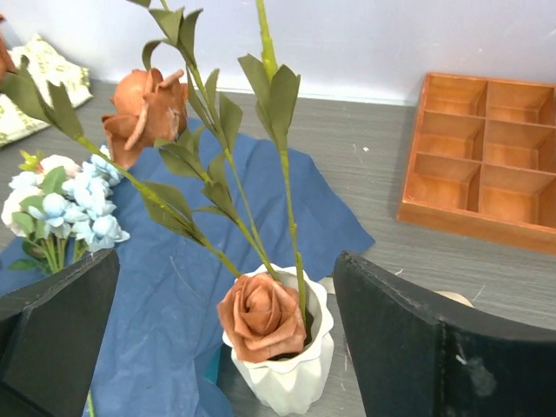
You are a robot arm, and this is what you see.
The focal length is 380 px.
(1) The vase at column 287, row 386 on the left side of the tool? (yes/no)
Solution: no
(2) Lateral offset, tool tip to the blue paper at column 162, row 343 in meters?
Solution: 0.083 metres to the left
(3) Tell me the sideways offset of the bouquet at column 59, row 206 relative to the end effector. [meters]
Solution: 0.236 metres to the left
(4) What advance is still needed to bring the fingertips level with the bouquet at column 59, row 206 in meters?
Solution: 0.265 metres
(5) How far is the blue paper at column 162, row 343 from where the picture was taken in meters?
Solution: 0.475 metres
